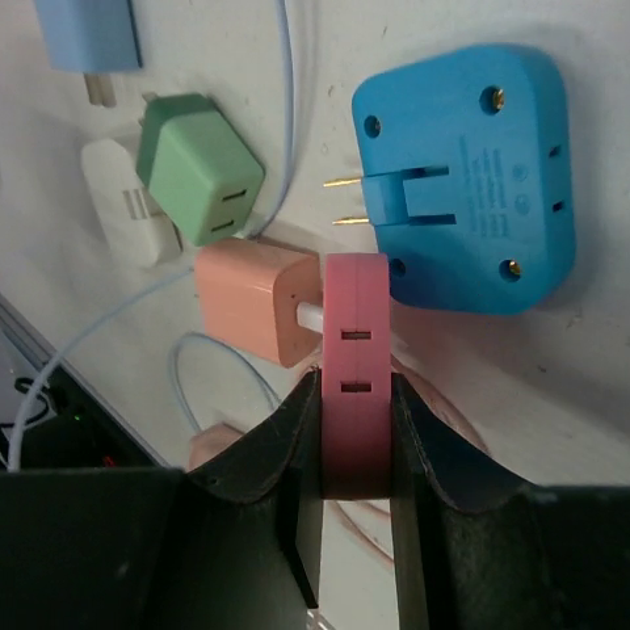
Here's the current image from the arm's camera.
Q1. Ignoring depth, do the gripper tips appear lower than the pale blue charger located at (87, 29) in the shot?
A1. Yes.

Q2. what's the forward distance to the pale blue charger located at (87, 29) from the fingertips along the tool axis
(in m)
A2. Close to 0.140 m.

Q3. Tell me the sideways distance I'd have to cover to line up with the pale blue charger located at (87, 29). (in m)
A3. My estimate is 0.110 m left.

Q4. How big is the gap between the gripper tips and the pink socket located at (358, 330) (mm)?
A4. Close to 24 mm.

